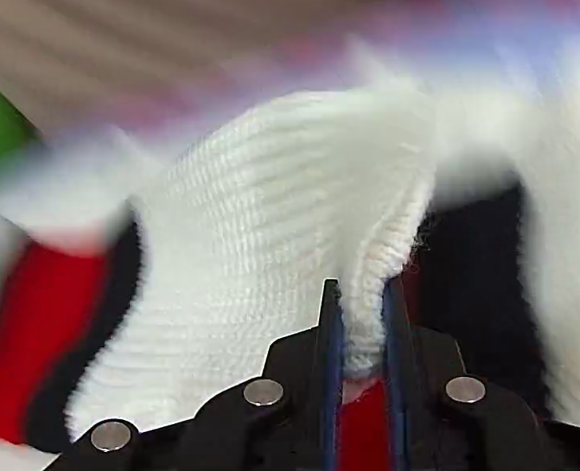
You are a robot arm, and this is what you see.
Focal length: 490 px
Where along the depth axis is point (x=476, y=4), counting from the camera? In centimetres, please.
It's roughly 28cm from the lens.

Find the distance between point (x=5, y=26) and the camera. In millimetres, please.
410mm or so.

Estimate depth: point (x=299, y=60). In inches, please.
It's roughly 15in from the lens.

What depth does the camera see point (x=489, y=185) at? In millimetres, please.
Close to 200mm.

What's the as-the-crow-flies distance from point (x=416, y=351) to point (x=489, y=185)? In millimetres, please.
Roughly 136mm in a straight line.

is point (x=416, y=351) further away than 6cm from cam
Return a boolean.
true

